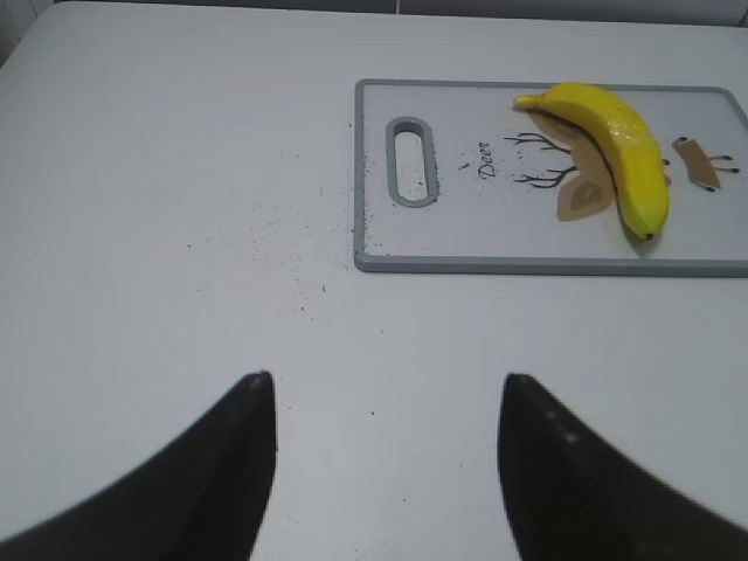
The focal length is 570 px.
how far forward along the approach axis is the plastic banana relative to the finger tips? 36.1 cm more.
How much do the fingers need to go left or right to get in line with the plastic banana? Just about 19.0 cm right.
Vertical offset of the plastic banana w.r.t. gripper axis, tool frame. You need 0.5 cm up.
